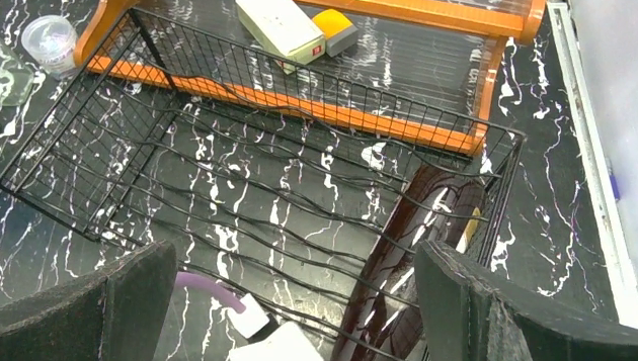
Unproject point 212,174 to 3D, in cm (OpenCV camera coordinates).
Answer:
(-12.1, -0.7, 49.9)

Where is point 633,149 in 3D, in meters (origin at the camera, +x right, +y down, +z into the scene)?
(0.345, -0.034, 0.479)

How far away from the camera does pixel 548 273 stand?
442 mm

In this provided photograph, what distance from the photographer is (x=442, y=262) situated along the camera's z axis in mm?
120

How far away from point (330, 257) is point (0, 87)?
17.44 inches

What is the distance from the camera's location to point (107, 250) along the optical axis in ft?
1.528

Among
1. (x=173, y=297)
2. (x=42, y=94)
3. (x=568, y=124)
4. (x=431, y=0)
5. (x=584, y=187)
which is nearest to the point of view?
(x=431, y=0)

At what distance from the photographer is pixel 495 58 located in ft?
1.614

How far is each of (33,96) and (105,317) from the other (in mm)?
568

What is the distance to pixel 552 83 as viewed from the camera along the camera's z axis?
53.9 cm

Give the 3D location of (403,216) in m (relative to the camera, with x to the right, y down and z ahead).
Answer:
(0.078, 0.034, 0.405)

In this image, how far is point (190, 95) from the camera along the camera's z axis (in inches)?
21.41

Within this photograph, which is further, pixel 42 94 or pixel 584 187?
pixel 42 94

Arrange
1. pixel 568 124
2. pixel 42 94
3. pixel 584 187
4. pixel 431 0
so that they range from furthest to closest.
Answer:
1. pixel 42 94
2. pixel 568 124
3. pixel 584 187
4. pixel 431 0

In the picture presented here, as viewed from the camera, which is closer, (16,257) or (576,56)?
(16,257)

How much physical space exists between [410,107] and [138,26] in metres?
0.304

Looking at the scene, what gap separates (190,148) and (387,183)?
23.1 centimetres

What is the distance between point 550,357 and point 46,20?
0.631 metres

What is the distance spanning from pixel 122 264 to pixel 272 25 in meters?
0.456

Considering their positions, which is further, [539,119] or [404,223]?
[539,119]

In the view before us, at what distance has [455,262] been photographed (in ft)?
0.385

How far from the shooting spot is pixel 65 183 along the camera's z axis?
500 mm

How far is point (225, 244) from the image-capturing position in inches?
18.31
